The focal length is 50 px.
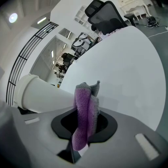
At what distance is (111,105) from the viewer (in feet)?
0.341

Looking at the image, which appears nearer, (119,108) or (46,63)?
(119,108)

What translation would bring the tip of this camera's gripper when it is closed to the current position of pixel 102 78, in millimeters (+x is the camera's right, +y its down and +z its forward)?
(67, -67, 56)

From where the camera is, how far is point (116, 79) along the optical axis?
118 millimetres

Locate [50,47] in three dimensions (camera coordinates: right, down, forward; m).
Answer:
(-2.643, -2.809, 2.923)

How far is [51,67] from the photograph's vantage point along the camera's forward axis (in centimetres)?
425.7

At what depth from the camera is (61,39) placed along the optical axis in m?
2.381

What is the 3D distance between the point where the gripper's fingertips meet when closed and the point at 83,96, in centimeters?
4.0

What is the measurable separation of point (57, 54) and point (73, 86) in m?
5.690

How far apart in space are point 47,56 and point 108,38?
186.97 inches

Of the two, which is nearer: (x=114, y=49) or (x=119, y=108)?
(x=119, y=108)

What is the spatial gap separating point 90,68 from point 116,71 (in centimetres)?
15.5

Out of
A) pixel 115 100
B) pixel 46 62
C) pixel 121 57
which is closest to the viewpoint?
pixel 115 100

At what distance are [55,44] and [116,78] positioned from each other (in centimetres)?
532.1

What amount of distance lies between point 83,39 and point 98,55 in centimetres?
313.5

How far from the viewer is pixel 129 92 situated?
81 millimetres

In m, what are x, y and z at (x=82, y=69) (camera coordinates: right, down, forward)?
(-0.011, -0.107, 0.353)

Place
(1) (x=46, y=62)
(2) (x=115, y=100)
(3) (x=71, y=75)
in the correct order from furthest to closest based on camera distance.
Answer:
(1) (x=46, y=62), (3) (x=71, y=75), (2) (x=115, y=100)

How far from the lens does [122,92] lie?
94 mm

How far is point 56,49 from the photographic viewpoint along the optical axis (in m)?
4.037

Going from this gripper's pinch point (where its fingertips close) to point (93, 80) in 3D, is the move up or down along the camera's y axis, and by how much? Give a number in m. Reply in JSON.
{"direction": "up", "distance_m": 0.063}

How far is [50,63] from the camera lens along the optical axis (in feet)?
13.812

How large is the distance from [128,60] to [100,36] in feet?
2.938

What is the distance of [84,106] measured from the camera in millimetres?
77

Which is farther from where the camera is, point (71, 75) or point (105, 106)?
point (71, 75)

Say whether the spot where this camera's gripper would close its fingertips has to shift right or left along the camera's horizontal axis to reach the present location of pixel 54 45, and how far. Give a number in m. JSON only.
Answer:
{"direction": "left", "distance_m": 2.560}

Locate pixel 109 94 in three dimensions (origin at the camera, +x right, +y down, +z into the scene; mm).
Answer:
(67, 29, 119)
